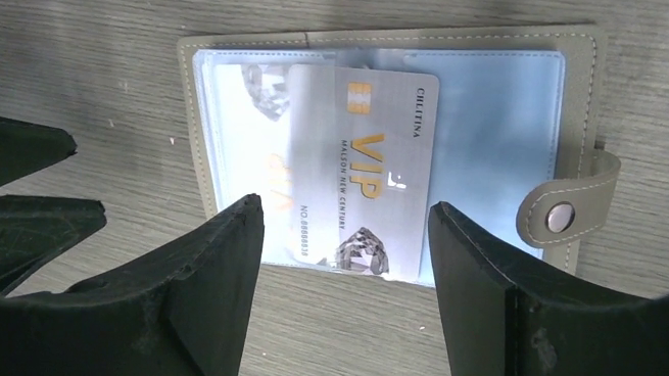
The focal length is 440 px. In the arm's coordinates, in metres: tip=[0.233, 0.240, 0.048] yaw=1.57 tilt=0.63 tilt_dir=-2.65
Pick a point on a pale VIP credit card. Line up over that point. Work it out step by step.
Pale VIP credit card: pixel (362, 110)
Where the gripper would land: (367, 184)
Error right in the image ≈ -0.003 m
Error up in the image ≈ 0.029 m
Image right, in the arm's axes = (cos(yaw), sin(yaw)) = (cos(1.57), sin(1.57)) = (0.001, 1.000)
Image up, in the arm's axes = (-sin(yaw), cos(yaw)) = (-1.000, 0.001)
Move = error right · image right + error up · image up = -0.003 · (0.001, 1.000) + 0.029 · (-1.000, 0.001) = (-0.029, -0.003) m
Target = tip + move = (0.233, 0.240) + (-0.029, -0.003) = (0.204, 0.237) m
Distance to move = √((-0.029)² + (-0.003)²) = 0.029 m
Lined up to begin with (within 0.02 m)? 0.029 ≥ 0.02, so no
